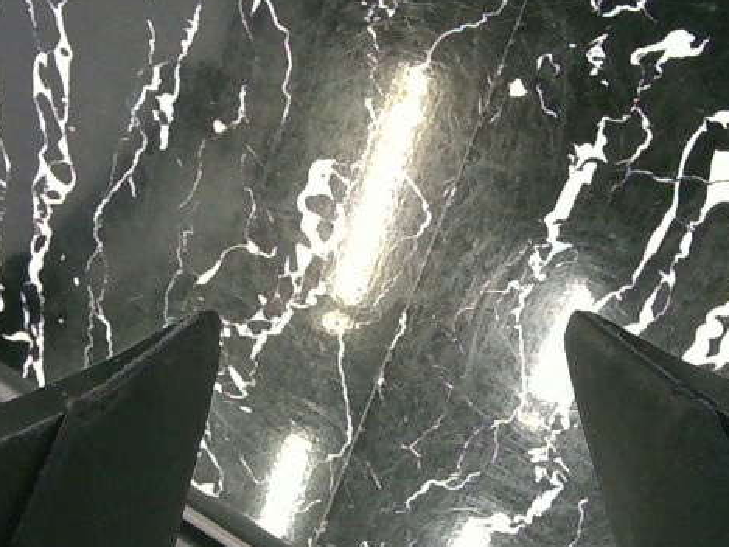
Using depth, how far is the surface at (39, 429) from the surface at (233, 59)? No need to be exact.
approx. 219 mm
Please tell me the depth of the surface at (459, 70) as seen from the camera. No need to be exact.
approx. 230 mm
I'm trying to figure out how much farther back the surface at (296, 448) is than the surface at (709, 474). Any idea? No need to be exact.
approx. 230 mm
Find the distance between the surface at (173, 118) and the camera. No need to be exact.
approx. 289 mm
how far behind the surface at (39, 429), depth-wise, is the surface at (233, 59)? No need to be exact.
approx. 186 mm
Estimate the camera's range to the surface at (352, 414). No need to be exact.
approx. 291 mm
